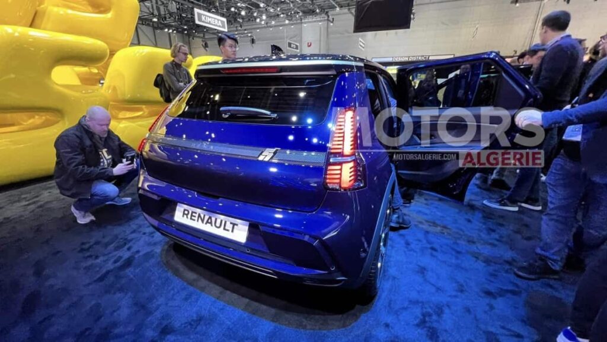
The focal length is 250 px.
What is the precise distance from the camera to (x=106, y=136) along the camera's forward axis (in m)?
2.48

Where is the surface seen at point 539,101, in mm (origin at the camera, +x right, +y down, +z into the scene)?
(1822, -537, 1960)

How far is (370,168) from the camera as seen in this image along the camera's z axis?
1.29 metres

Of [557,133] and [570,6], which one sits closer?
[557,133]

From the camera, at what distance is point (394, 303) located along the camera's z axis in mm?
1604

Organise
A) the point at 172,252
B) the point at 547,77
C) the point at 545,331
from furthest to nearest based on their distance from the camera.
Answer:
the point at 547,77, the point at 172,252, the point at 545,331

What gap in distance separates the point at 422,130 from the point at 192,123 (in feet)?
8.59

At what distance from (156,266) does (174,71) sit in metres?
2.81

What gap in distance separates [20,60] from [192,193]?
3088mm

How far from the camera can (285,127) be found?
1.23 meters

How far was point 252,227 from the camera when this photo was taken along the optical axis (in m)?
1.24

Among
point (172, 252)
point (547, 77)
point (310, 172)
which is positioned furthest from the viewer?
point (547, 77)

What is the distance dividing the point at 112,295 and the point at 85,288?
0.21 meters

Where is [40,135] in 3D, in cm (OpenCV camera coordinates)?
(-318, -43, 306)

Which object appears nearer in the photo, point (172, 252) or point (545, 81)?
point (172, 252)

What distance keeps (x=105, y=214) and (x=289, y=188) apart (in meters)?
2.45

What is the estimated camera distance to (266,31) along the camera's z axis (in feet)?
58.1

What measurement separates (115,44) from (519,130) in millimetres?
6275

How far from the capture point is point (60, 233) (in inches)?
88.0

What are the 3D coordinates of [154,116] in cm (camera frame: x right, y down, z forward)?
(-270, -99, 461)

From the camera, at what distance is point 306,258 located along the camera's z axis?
116 cm

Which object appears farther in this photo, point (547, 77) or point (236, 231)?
point (547, 77)

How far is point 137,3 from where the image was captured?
4.82 metres
